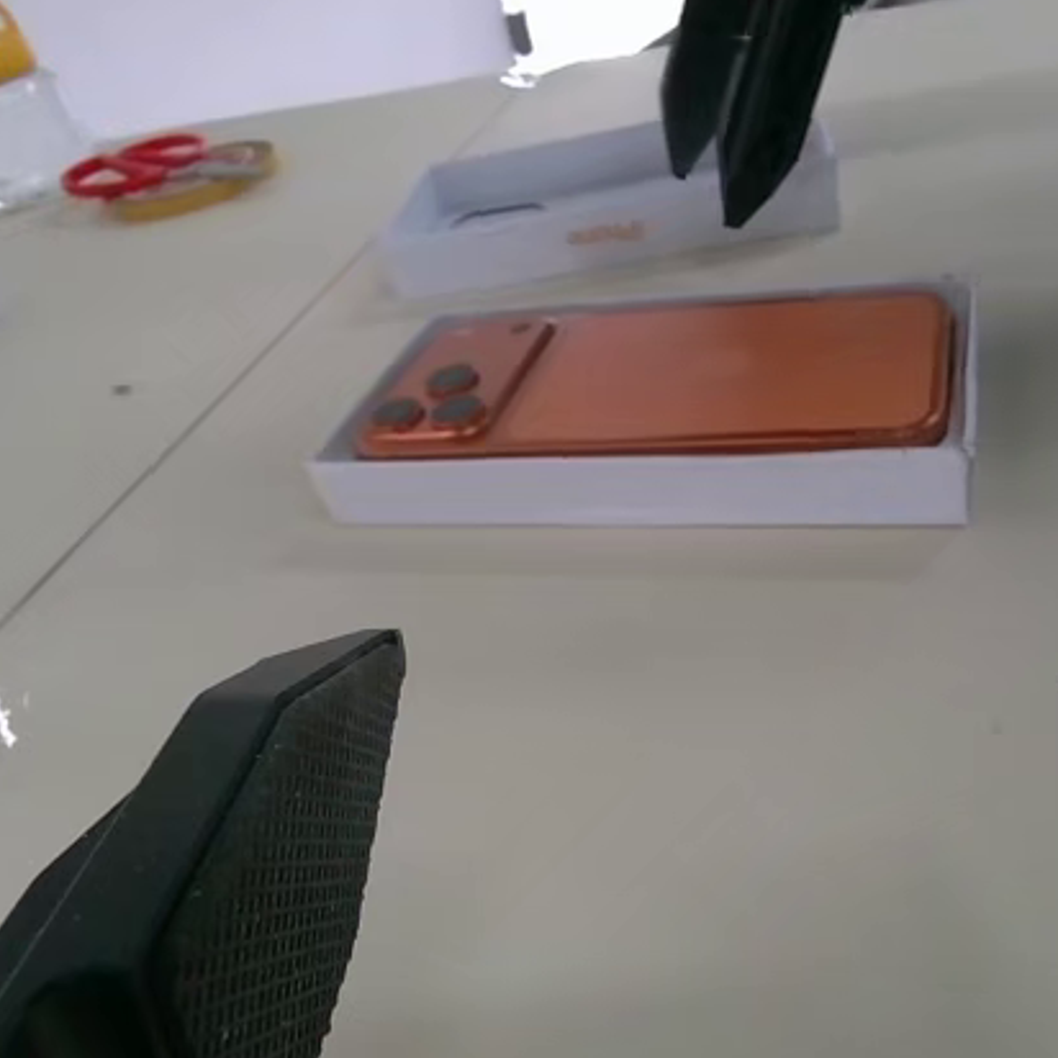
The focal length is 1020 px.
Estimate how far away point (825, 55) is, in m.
0.300
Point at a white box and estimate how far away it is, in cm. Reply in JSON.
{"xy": [486, 196], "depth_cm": 45.7}
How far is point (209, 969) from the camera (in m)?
0.061
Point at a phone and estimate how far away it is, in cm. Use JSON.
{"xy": [846, 371], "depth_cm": 25.5}
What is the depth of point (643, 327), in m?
0.298
